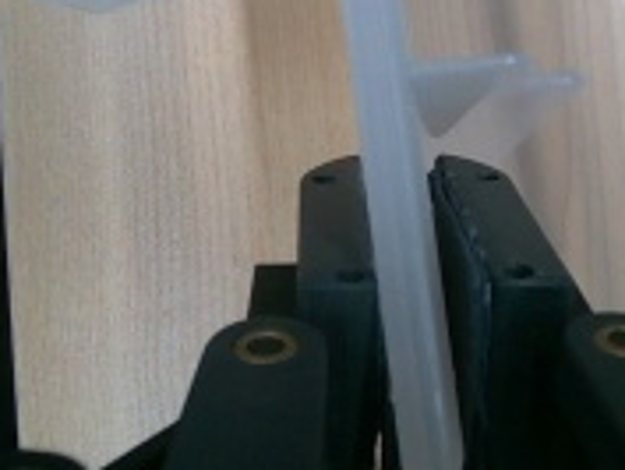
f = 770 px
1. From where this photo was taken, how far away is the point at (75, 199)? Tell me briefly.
Seen from the camera, the point at (75, 199) lies at a depth of 17.5 cm.
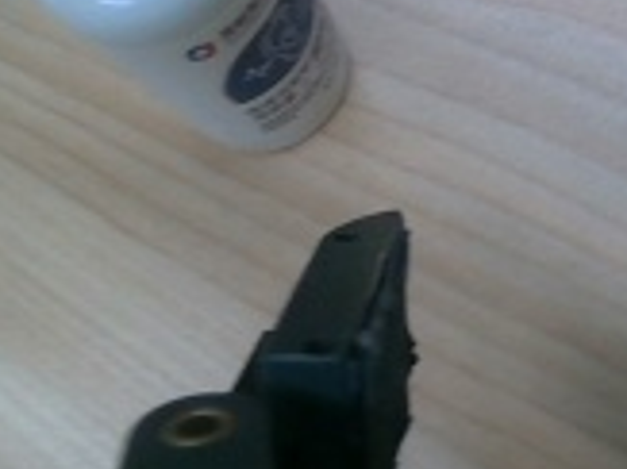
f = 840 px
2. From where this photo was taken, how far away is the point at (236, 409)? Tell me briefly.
Seen from the camera, the point at (236, 409) lies at a depth of 7.0 cm.
